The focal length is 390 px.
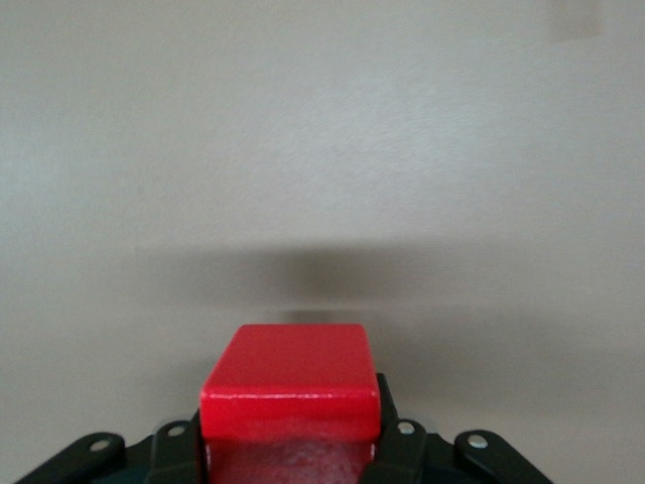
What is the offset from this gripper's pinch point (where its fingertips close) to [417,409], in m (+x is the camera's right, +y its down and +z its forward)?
(0.059, 0.025, 0.043)

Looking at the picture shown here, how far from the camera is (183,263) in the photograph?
207 mm

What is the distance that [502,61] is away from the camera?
0.188 m

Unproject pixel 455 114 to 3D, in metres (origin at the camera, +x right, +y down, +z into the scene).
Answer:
(0.064, -0.065, 0.191)

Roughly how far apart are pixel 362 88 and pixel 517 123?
78mm

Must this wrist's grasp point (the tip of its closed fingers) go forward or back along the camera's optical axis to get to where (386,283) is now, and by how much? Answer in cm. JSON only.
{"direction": "forward", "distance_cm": 3.7}

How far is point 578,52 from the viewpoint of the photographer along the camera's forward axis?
0.185 meters

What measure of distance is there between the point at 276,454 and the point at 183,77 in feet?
0.591

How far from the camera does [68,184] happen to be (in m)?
0.207

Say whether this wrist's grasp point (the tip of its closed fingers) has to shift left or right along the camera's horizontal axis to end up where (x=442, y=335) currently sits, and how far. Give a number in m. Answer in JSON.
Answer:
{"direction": "right", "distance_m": 0.071}

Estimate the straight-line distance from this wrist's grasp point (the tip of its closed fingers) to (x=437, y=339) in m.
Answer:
0.080

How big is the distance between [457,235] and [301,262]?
3.16 inches

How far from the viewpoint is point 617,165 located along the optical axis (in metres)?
0.189

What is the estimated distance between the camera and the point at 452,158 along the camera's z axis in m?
0.194

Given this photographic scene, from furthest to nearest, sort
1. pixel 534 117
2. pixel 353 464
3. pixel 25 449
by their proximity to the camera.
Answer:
pixel 25 449 > pixel 534 117 > pixel 353 464

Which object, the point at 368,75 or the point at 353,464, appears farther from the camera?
the point at 368,75

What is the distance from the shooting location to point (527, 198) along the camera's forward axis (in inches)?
7.60

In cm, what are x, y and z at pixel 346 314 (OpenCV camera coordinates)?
(1.1, 3.5, 20.4)

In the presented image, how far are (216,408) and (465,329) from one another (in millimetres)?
141

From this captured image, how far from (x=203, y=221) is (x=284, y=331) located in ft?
0.302

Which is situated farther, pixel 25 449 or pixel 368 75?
pixel 25 449

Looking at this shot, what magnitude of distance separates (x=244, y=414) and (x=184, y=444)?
2.1 cm

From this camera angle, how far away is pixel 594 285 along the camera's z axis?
0.195 meters

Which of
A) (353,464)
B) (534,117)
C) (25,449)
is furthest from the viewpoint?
(25,449)

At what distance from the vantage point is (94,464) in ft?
0.322

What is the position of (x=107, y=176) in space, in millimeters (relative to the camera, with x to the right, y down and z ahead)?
(-116, -37, 205)

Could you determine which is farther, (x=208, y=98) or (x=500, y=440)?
(x=208, y=98)
